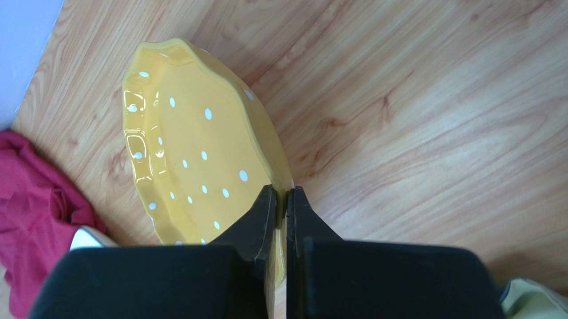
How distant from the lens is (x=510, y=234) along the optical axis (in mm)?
187

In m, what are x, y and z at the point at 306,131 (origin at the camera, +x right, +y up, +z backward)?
(0.021, 0.021, -0.222)

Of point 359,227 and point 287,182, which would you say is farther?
point 359,227

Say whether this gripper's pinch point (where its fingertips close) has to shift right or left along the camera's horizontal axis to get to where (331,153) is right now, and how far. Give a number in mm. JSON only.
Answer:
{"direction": "right", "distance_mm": 40}

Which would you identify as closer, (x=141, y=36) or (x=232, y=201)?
(x=232, y=201)

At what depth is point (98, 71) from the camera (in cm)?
29.0

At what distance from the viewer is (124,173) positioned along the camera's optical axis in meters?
0.31

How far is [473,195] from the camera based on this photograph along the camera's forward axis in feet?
0.62

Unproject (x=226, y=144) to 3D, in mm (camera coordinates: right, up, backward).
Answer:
(-34, 9, -181)

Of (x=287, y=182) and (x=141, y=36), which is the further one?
(x=141, y=36)

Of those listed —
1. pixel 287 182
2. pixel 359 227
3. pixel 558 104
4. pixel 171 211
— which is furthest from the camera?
pixel 171 211

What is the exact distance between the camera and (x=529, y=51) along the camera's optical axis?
16.0cm

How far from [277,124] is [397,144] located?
9.2 centimetres

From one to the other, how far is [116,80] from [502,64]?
0.32 meters

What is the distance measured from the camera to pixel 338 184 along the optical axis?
224mm

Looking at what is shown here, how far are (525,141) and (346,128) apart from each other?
108mm

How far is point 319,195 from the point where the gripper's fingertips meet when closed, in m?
0.09

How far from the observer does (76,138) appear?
0.33 metres

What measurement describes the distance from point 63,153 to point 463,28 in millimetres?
422

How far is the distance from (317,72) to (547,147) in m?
0.15

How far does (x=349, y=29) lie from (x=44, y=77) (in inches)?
13.55

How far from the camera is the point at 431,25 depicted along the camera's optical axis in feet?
0.57

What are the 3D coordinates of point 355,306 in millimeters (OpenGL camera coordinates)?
(8, -16, -30)

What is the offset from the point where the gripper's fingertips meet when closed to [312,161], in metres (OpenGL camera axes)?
(0.026, 0.015, -0.078)

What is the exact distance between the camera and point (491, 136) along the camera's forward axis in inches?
6.98

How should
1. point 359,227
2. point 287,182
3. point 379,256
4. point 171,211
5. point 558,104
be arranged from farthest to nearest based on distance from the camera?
1. point 171,211
2. point 359,227
3. point 558,104
4. point 287,182
5. point 379,256

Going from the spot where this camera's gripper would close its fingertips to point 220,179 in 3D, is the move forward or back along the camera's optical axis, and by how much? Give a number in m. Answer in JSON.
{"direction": "forward", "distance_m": 0.047}
